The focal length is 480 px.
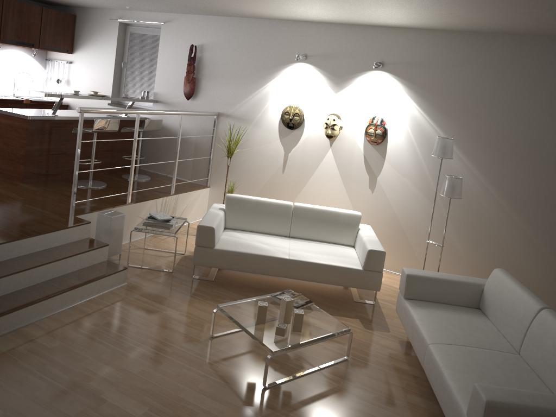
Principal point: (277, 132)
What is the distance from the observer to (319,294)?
182 inches

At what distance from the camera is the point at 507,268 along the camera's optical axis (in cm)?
497

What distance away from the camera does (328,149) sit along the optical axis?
583 cm

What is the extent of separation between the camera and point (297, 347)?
125 inches

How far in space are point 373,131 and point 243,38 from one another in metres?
2.17

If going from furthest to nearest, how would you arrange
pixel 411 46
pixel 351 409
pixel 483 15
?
pixel 411 46, pixel 483 15, pixel 351 409

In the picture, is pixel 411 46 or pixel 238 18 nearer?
pixel 411 46

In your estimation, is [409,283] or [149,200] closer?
[409,283]

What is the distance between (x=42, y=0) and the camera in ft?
24.5

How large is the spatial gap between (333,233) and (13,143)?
3.82m

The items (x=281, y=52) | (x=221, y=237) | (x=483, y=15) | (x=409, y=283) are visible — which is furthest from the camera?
(x=281, y=52)

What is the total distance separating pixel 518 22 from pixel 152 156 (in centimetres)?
510

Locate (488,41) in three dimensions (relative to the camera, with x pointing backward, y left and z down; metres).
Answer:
(-5.01, -2.22, -0.96)

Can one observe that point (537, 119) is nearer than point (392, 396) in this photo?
No

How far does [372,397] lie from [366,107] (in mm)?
3246

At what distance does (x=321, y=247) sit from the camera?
4.80 metres

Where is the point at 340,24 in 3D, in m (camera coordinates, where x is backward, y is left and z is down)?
(-5.74, -0.75, -1.30)

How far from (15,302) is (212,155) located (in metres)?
3.45

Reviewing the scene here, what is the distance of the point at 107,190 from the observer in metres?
5.66

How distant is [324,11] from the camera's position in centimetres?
503

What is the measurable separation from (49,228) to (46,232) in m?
0.09

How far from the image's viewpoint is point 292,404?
2946 mm

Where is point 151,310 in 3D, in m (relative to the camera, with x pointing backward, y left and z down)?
(-3.87, 1.03, 1.45)
